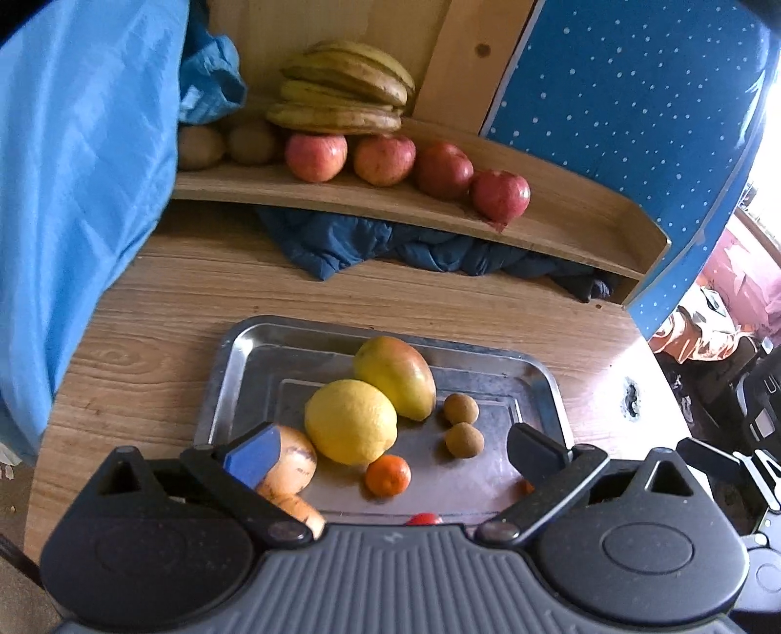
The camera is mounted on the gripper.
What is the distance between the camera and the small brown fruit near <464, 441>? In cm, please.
26.1 centimeters
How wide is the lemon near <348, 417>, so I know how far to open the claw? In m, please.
0.059 meters
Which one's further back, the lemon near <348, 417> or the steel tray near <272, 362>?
the steel tray
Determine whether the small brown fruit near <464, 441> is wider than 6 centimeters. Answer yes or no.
no
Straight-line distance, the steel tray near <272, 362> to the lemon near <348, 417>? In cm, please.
10.0 centimeters
